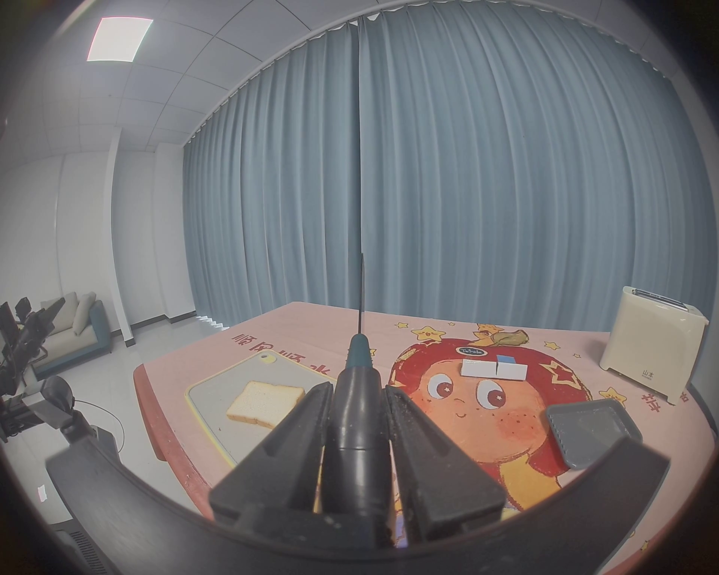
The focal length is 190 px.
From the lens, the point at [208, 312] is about 234.7 centimetres away.
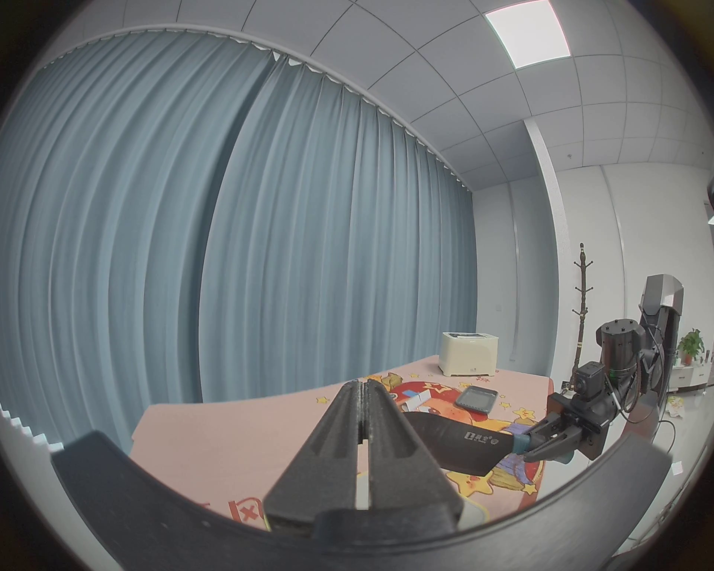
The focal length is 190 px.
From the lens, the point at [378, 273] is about 143.1 centimetres away.
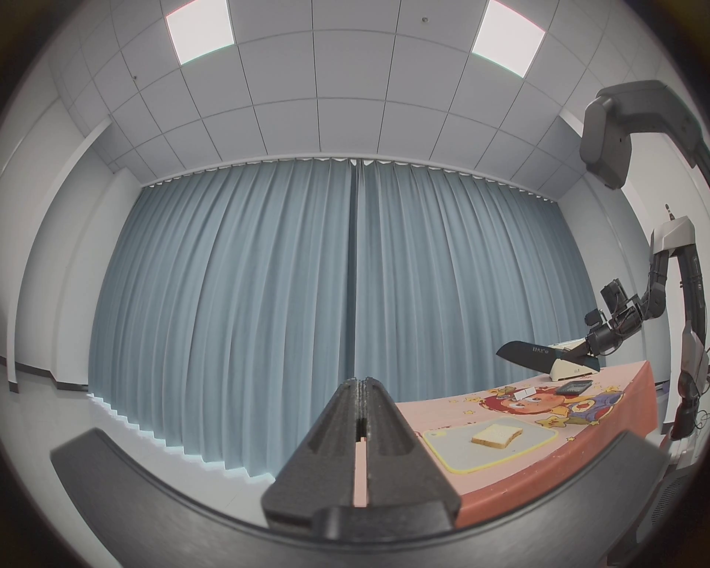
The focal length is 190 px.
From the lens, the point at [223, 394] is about 104.2 centimetres away.
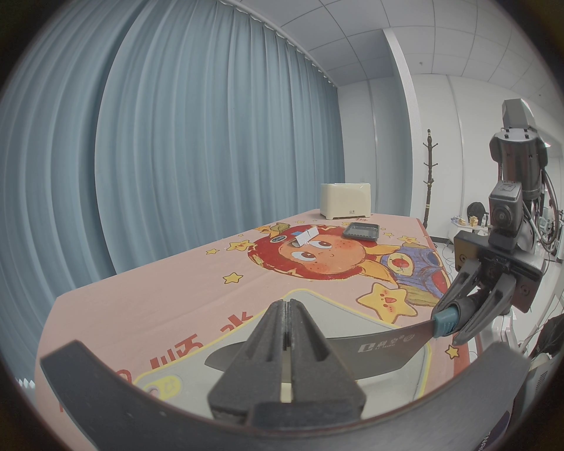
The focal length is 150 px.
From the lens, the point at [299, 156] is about 158.0 centimetres away.
